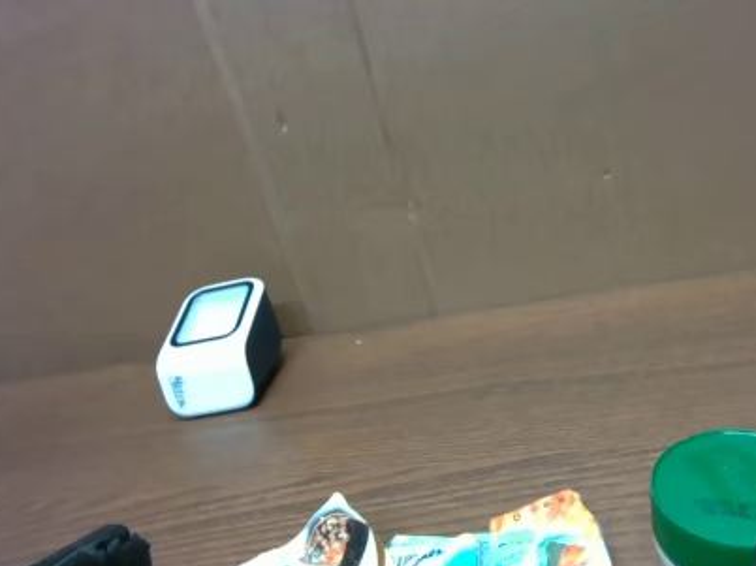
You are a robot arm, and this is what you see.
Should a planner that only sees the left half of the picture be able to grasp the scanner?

Yes

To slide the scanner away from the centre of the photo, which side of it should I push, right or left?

Right

